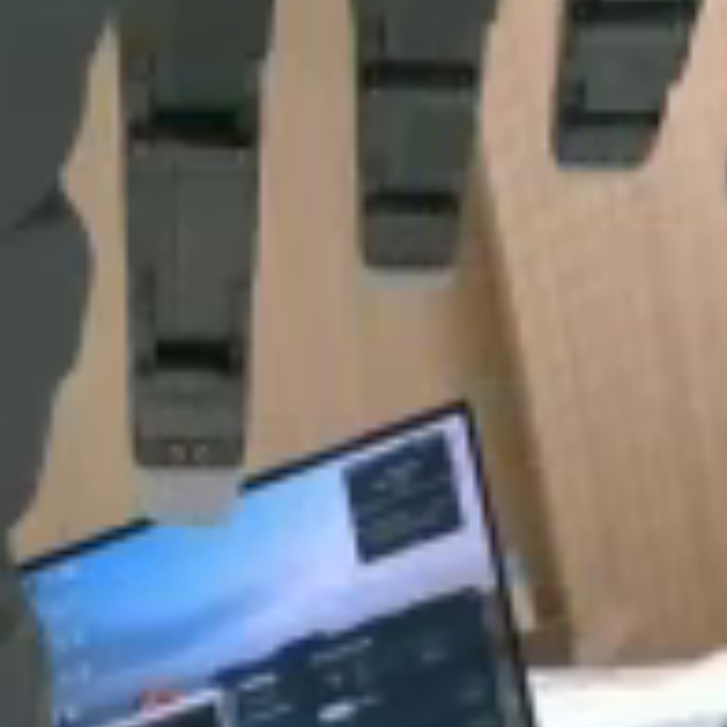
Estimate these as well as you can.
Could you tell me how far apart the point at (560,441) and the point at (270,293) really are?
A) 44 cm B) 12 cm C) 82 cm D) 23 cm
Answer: C
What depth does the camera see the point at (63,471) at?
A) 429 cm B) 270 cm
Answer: B
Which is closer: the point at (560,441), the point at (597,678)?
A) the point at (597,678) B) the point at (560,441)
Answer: A
